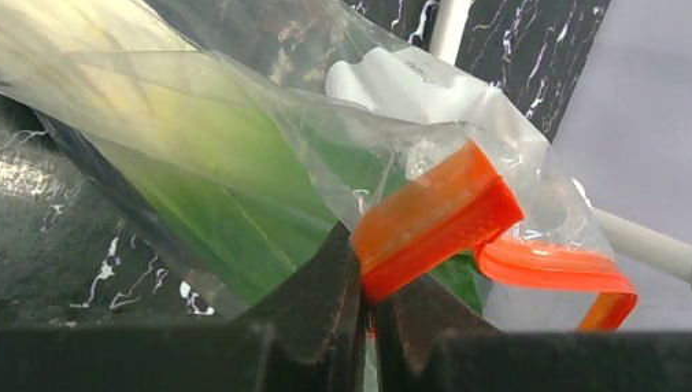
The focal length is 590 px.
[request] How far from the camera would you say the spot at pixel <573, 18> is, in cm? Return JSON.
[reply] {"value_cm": 74.4}
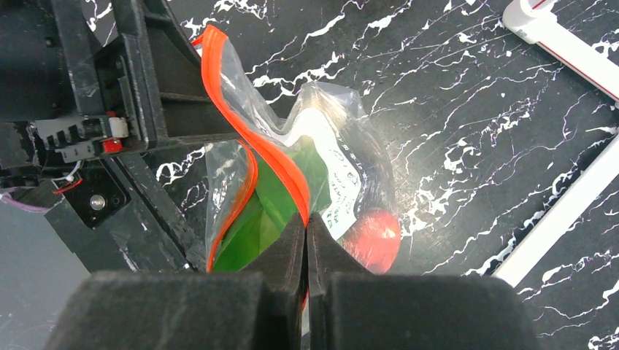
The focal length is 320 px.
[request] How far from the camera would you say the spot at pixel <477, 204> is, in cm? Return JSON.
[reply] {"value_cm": 38.6}
